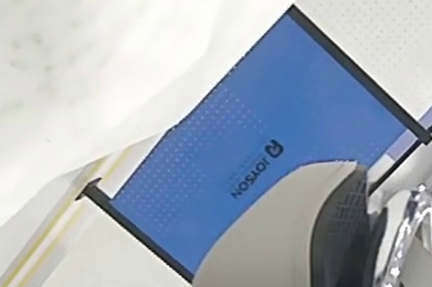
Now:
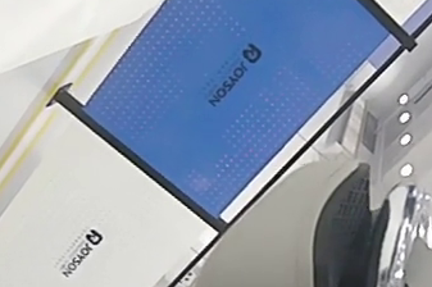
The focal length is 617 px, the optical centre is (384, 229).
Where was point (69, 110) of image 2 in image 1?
[97, 204]
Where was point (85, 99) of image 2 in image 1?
[113, 192]
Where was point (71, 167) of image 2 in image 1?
[96, 258]
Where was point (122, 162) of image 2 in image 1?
[146, 253]
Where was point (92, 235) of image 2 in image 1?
out of view
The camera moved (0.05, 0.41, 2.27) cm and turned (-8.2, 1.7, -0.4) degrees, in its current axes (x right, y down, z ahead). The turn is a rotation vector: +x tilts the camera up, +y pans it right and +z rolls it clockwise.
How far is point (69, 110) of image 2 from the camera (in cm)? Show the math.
In image 1: (97, 204)
Lens distortion: too large to triangulate
Depth by eye ≈ 341.9 cm
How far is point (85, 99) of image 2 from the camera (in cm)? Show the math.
In image 1: (113, 192)
Lens distortion: too large to triangulate
Depth by eye ≈ 338.3 cm
